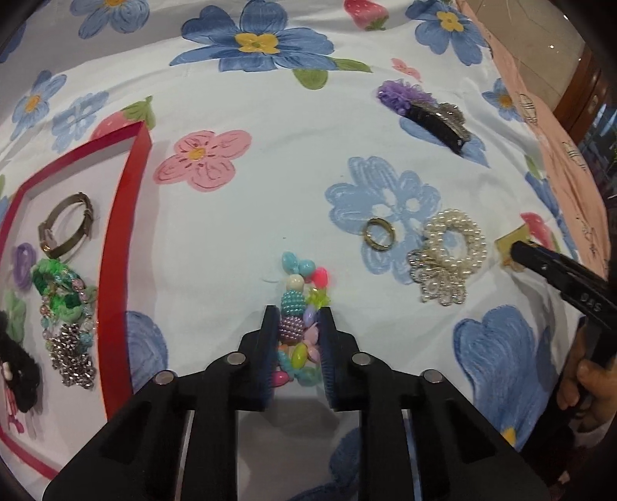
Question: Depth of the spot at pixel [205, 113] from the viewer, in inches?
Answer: 7.7 inches

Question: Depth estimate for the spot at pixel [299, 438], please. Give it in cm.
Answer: 8.8 centimetres

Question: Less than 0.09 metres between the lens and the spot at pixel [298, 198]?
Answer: No

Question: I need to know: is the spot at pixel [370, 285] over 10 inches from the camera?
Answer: No

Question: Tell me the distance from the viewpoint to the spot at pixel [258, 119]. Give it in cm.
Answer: 19.6 centimetres

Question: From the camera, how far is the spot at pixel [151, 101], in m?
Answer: 0.187 metres

